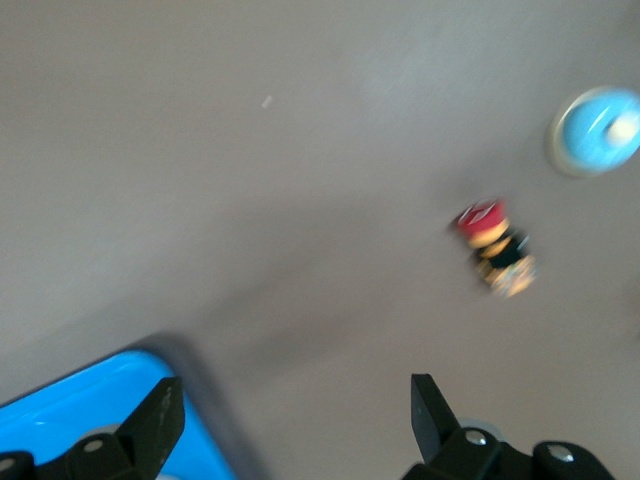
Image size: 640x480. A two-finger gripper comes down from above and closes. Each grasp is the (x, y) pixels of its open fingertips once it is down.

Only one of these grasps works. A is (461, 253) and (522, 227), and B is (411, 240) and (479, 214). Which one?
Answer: A

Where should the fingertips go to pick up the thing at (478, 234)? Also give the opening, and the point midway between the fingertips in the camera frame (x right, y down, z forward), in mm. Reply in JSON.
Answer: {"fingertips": [[462, 261], [525, 229]], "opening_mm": 61, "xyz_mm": [152, 4, 341]}

